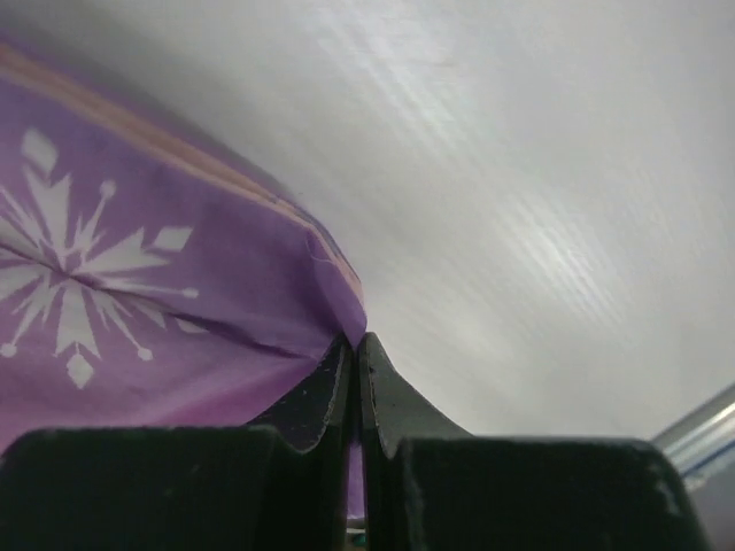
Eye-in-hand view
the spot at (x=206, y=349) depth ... 15.4 cm
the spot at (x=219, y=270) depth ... 14.0 cm
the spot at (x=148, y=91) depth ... 12.0 cm
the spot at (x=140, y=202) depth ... 12.3 cm
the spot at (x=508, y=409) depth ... 25.7 cm
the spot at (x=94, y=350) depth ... 14.6 cm
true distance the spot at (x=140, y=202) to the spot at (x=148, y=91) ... 3.0 cm
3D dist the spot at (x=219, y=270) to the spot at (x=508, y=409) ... 18.9 cm
